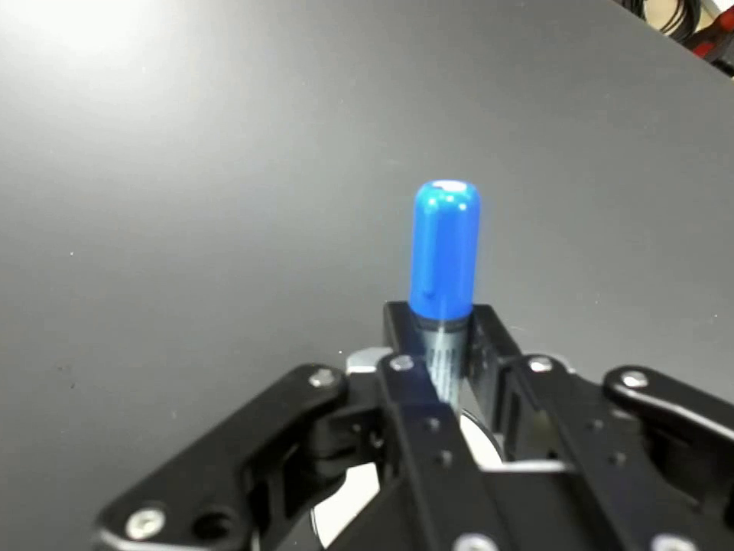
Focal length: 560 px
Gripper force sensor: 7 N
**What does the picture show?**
A black robotic gripper holds a marker with a blue cap above a plain dark grey surface, with some cables and a red and black object in the top right corner.

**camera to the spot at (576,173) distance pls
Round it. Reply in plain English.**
Approximately 15 inches.

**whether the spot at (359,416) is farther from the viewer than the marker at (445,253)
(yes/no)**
no

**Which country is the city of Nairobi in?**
Kenya

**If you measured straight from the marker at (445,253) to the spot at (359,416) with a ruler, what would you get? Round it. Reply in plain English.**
2 inches or so.

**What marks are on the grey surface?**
It has a few tiny light and dark specks scattered over it.

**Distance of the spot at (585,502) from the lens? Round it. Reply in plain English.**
Somewhere near 3 inches.

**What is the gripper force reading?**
The gripper force sensor reads 7 N.

